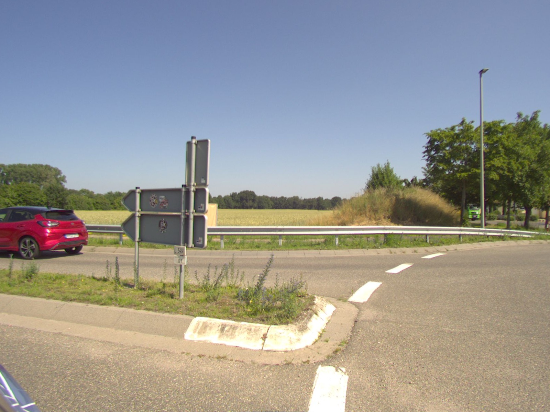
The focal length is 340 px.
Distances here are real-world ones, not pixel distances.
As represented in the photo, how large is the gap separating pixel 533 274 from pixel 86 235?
1143 cm

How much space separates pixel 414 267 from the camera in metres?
8.63

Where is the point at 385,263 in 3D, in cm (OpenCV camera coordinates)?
(302, 152, 939)

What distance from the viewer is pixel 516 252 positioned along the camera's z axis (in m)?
12.0

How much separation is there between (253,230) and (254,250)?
0.65m

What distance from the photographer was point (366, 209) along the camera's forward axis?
24.8 m

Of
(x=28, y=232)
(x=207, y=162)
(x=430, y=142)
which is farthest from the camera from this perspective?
(x=430, y=142)

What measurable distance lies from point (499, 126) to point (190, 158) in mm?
24981

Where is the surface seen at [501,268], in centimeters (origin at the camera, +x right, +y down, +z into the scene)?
(549, 148, 836)

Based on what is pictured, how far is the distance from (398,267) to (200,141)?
20.3 feet

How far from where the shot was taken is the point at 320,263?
950 cm

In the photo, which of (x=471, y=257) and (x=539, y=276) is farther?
(x=471, y=257)

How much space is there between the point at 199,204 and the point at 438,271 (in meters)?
6.18

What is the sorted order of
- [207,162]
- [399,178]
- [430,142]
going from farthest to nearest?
[399,178], [430,142], [207,162]

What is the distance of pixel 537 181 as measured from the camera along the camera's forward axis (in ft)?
80.6

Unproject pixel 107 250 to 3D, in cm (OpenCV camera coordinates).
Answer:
(-590, 152, 1201)

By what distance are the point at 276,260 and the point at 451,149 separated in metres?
21.0

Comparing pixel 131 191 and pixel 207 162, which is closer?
pixel 207 162

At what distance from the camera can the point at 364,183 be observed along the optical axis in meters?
44.6

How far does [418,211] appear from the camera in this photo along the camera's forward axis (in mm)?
26565

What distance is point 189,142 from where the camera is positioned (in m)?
4.85

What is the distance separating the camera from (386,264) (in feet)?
29.9

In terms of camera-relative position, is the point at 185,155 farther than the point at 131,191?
No
